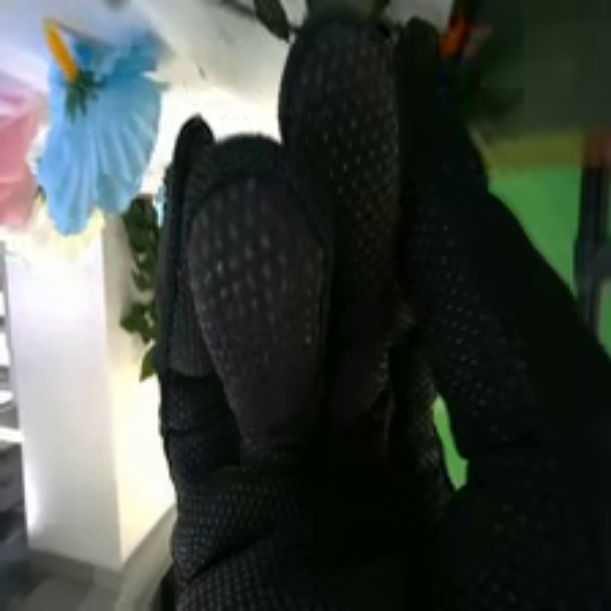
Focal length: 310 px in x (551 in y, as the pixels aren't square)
From where the picture was taken, the surface at x=102, y=309 is about 2.76 m away.
The surface at x=140, y=214 sits 2.84 m from the camera.
The surface at x=36, y=451 sits 2.98 m from the camera.
Of the surface at x=135, y=91 and the surface at x=96, y=399, the camera is closer to the surface at x=135, y=91.
A straight line from the surface at x=69, y=407 to the surface at x=36, y=451 would be 0.48 m long.
